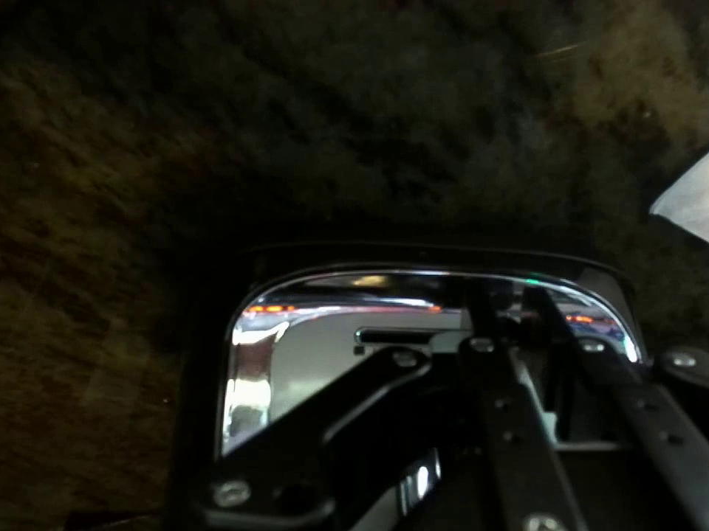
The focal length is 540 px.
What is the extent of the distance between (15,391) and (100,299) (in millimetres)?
103

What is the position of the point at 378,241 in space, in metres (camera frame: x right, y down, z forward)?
(0.009, -0.008, 0.187)

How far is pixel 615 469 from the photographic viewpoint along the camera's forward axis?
87 mm

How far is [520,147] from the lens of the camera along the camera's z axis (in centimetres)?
18.3

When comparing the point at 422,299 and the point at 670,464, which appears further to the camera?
the point at 422,299

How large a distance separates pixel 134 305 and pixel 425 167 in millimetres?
145

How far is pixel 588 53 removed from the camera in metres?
0.158

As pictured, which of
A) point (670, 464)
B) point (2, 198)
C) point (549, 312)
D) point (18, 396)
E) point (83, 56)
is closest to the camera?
point (670, 464)

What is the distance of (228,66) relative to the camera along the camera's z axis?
16.5cm

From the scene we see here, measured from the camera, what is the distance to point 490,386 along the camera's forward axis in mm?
103

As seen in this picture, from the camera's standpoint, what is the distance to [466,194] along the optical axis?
7.83 inches

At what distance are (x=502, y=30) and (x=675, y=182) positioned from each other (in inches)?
3.51

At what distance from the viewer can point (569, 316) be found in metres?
0.177

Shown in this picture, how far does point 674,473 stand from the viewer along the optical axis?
0.075m

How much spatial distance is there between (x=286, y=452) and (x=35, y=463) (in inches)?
13.79

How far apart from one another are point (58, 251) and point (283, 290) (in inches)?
4.19

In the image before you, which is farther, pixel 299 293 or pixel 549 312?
pixel 299 293

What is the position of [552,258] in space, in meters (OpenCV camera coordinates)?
(0.070, -0.003, 0.186)

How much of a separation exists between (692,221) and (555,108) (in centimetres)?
8.0

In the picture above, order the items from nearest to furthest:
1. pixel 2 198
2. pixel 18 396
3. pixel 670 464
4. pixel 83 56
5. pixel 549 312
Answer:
pixel 670 464, pixel 549 312, pixel 83 56, pixel 2 198, pixel 18 396

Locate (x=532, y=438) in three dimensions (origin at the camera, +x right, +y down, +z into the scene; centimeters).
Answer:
(2.9, 2.8, 8.6)

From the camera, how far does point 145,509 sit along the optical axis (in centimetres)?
43.7
